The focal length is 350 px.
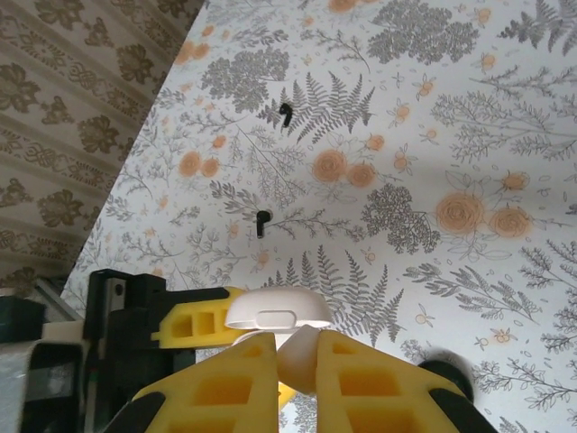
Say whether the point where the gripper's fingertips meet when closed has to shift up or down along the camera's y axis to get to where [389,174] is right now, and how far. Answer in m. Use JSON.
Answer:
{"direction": "up", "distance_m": 0.079}

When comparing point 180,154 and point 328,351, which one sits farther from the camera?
point 180,154

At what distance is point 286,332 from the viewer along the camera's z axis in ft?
0.47

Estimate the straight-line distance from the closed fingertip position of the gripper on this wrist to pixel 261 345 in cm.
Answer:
1.4

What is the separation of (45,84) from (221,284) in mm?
411

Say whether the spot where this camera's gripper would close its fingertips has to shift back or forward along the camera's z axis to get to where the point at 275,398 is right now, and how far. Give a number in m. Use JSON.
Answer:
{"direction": "back", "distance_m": 0.031}

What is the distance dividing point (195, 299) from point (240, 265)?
255 mm

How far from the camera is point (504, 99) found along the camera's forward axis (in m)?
0.34

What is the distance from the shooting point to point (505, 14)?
36.2 cm

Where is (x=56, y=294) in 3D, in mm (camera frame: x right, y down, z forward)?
(-382, 127, 566)

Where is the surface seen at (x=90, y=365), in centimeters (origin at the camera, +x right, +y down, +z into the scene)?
(-9.4, 7.0, 16.3)

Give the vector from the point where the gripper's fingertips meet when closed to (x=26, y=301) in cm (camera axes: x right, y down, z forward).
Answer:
(-9.7, -0.5, 3.2)

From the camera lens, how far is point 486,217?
317 mm

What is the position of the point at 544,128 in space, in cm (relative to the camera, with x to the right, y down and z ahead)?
(23.0, -8.0, 31.6)

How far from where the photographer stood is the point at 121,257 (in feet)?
1.70

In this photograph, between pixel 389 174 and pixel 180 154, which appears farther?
pixel 180 154

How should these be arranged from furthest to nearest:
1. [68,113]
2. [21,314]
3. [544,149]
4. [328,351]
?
[68,113] > [544,149] > [21,314] > [328,351]

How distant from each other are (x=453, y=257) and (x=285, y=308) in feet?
0.77

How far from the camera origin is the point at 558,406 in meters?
0.26

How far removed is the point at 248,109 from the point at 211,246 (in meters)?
0.20

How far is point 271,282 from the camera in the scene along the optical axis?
396 mm

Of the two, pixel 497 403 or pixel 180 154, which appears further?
pixel 180 154

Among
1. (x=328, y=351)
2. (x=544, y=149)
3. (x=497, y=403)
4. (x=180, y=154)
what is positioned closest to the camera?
(x=328, y=351)

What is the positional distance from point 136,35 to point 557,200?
657 mm

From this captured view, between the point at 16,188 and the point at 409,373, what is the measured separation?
64.6cm

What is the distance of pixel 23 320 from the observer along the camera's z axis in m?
0.12

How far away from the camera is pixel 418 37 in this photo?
1.311ft
